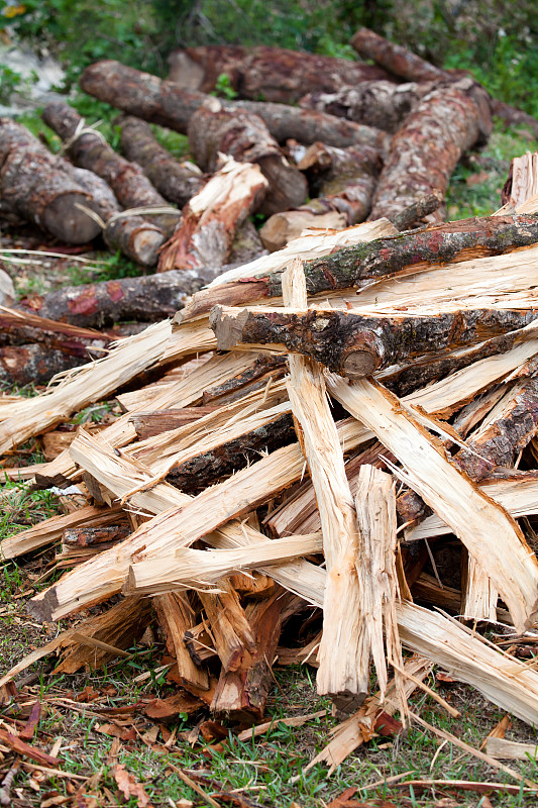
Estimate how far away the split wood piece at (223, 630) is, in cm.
199.7
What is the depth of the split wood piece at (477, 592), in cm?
202.0
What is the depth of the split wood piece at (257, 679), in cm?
190.6
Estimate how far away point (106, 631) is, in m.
2.19
